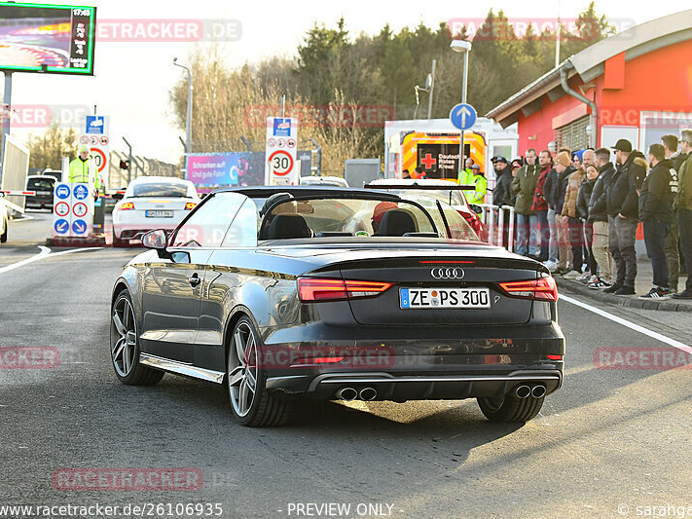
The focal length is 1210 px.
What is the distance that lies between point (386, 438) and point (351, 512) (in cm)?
170

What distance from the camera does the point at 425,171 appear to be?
117 feet

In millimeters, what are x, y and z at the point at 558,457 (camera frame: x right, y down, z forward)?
(1082, 1008, 6177)

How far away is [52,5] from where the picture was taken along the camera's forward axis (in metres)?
44.9

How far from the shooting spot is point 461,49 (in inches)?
1419

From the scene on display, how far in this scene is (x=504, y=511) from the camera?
16.4 feet

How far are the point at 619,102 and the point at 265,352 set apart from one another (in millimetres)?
20105

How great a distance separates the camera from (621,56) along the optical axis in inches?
985

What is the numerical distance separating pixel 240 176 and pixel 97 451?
54.9 metres

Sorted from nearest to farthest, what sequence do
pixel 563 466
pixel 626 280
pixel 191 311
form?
pixel 563 466, pixel 191 311, pixel 626 280

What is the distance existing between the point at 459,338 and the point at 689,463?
1318 mm

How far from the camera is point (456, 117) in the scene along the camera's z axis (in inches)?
1113

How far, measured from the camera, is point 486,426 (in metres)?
7.05

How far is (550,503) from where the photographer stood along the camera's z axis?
5152 mm

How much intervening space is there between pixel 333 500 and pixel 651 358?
5.92 metres

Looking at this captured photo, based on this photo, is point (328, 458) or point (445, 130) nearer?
point (328, 458)

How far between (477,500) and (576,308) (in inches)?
389

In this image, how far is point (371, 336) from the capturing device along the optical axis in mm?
6286

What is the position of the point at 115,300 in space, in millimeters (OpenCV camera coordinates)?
(-1696, 301, 8891)

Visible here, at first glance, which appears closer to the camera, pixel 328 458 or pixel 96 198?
pixel 328 458

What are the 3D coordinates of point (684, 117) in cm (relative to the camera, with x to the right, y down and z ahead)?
(697, -292, 2494)

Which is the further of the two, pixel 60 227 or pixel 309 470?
pixel 60 227

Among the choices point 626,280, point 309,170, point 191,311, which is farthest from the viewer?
point 309,170
